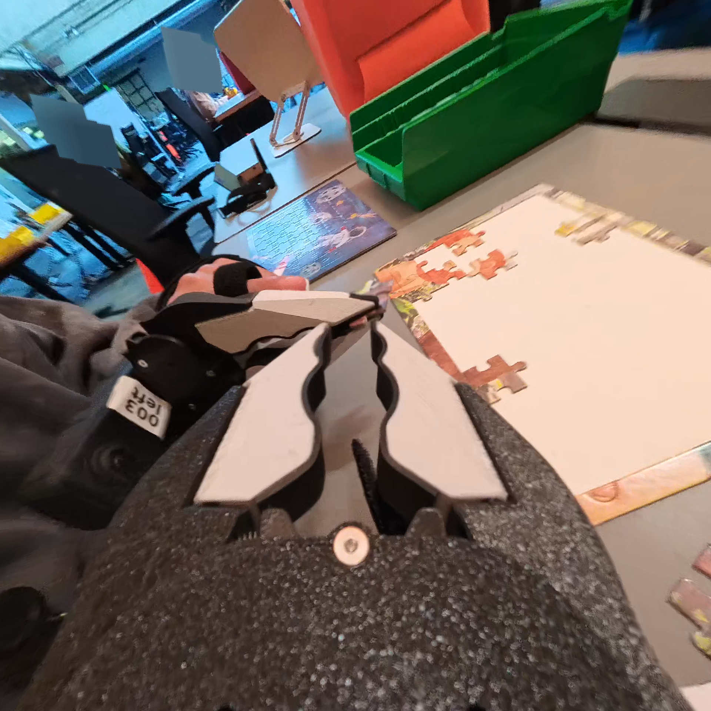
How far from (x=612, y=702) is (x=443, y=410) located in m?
0.055

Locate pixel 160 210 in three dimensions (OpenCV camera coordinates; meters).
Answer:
(-0.765, -0.568, 1.172)

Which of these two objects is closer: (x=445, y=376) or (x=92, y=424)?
(x=445, y=376)

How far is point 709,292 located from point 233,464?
12.12 inches

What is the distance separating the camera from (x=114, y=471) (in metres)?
0.147

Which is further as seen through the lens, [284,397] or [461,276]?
[461,276]

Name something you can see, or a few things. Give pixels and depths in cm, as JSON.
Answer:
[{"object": "puzzle board", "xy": [558, 346], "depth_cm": 22.0}, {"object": "green bin", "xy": [481, 127], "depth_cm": 35.5}, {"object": "grey counter", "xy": [634, 161], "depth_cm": 30.8}]

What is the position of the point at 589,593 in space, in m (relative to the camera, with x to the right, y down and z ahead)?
(0.038, 0.039, 0.049)

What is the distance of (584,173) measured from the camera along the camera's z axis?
328 millimetres

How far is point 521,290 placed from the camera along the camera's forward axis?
264 mm

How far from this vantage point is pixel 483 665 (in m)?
0.039

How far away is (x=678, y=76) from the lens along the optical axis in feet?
1.221

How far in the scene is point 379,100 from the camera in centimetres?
47.0

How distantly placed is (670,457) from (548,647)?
0.185 metres

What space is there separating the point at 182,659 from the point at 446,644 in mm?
36

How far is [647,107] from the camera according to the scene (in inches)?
14.05

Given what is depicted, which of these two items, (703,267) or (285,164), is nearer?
(703,267)

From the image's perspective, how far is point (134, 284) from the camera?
3.025 meters
